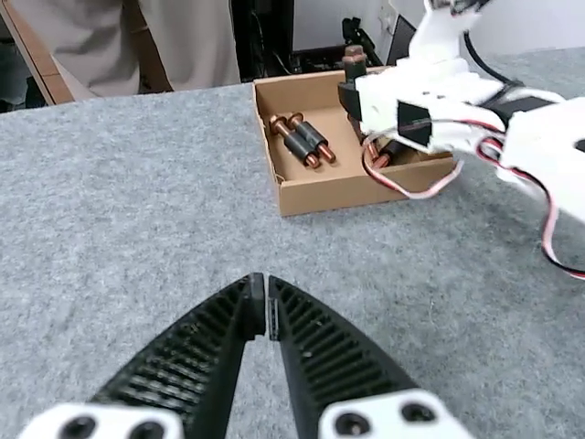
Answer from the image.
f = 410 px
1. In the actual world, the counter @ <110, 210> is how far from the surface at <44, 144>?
146 millimetres or so.
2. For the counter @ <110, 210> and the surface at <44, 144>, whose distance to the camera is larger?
The surface at <44, 144>, I'd say.
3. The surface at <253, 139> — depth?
Approximately 435 millimetres.
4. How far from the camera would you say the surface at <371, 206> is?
360 millimetres or so.
